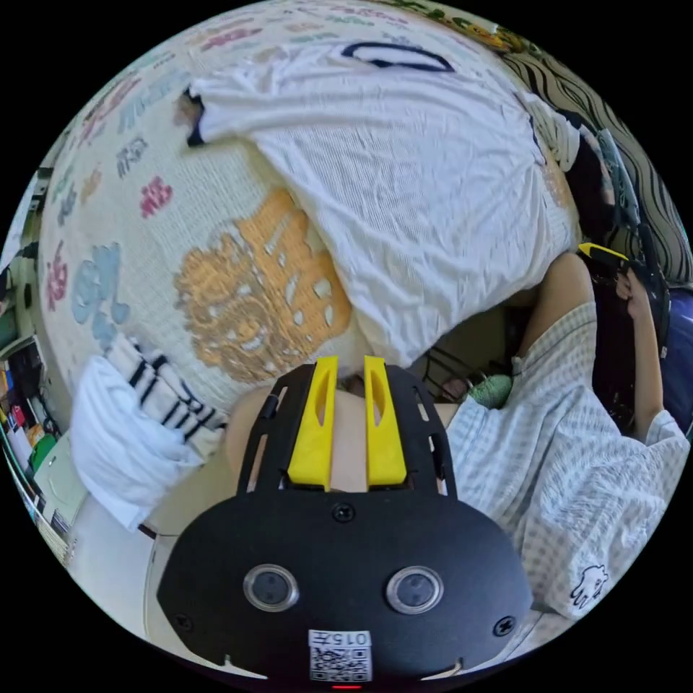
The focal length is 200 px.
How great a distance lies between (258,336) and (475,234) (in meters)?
0.348

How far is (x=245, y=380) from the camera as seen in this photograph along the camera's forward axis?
9.53 inches

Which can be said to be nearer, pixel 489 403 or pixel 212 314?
pixel 212 314

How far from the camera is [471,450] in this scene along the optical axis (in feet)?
0.900

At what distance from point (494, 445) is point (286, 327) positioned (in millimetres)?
368

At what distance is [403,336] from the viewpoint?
0.935 ft

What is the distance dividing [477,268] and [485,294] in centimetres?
5.2

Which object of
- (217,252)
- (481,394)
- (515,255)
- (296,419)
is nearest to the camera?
(296,419)

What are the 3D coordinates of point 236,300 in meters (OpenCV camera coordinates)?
(-0.134, -0.062, 0.210)

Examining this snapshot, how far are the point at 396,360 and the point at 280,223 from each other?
241mm

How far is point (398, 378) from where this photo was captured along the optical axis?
0.332 ft

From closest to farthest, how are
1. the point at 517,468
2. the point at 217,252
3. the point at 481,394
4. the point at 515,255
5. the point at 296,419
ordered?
1. the point at 296,419
2. the point at 217,252
3. the point at 517,468
4. the point at 515,255
5. the point at 481,394

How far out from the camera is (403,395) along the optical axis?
3.61 inches

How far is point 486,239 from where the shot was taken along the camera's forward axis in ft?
0.832

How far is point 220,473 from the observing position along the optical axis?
236 mm

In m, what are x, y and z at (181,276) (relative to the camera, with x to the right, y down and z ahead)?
(-0.201, -0.092, 0.180)

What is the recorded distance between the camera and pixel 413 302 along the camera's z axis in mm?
266

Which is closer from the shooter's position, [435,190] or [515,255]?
[435,190]

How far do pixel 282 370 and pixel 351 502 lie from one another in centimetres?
23.2

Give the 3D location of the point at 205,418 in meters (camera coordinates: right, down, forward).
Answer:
(-0.202, 0.089, 0.230)

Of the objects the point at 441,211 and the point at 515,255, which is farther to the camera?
the point at 515,255

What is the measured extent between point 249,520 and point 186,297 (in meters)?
0.251

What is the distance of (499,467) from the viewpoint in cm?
24.0
